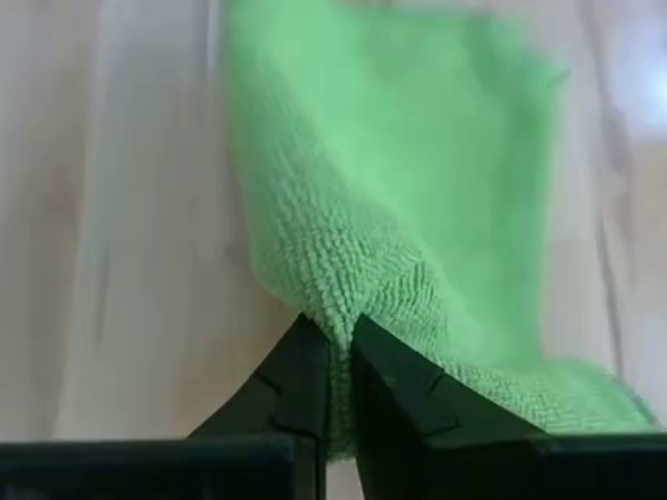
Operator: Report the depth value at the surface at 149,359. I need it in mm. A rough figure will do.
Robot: 183 millimetres
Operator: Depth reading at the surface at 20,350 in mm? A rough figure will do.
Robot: 175 millimetres
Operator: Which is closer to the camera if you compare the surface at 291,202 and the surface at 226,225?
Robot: the surface at 291,202
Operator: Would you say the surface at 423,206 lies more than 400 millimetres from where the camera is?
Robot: no
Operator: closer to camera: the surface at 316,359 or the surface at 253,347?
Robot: the surface at 316,359
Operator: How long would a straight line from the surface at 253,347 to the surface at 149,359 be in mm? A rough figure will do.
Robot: 39 millimetres
